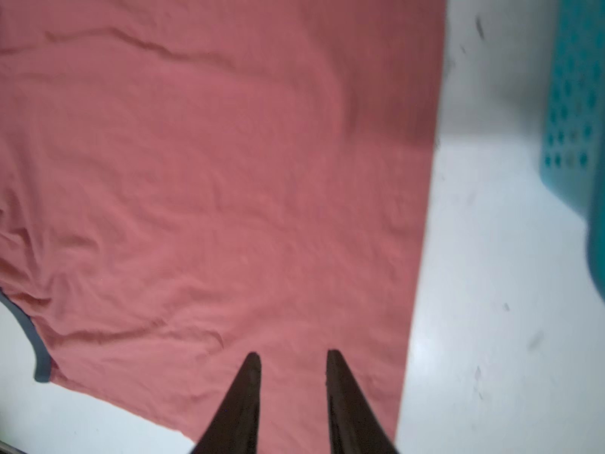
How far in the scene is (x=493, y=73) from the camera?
6.17 inches

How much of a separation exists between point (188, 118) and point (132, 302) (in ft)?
0.642

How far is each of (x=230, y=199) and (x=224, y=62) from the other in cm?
10.3

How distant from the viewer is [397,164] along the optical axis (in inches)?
7.08

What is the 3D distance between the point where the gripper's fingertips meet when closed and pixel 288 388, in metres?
0.172

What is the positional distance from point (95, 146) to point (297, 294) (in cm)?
24.3

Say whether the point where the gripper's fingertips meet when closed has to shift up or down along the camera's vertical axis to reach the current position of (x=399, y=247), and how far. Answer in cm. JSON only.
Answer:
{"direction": "up", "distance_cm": 3.5}

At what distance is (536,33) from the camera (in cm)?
14.8

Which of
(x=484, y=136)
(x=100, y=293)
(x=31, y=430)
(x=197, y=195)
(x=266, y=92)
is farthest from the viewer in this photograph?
(x=31, y=430)

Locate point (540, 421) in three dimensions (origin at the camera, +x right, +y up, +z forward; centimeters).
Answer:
(16.8, -12.9, 18.9)

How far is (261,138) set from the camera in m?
0.200

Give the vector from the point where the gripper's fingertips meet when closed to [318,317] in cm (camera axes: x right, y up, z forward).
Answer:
(1.9, -2.3, 12.2)

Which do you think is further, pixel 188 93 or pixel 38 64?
pixel 38 64

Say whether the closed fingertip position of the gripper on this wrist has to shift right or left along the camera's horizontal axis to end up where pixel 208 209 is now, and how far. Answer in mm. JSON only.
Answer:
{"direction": "left", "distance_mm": 80}

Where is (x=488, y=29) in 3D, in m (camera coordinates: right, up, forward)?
(0.110, 0.110, 0.153)

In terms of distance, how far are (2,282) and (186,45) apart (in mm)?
396

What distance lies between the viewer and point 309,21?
0.578 ft

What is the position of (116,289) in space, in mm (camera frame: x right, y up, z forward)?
(-207, -65, 273)

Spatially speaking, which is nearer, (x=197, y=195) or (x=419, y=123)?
(x=419, y=123)

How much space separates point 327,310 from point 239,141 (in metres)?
0.150

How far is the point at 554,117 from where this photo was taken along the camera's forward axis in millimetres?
144

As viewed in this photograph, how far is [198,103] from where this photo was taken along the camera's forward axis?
8.18 inches

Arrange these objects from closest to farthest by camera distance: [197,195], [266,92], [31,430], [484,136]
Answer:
[484,136] < [266,92] < [197,195] < [31,430]

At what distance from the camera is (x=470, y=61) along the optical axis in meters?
0.159

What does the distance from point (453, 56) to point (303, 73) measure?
3.81 inches

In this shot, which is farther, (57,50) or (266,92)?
(57,50)

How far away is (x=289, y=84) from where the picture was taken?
187 millimetres
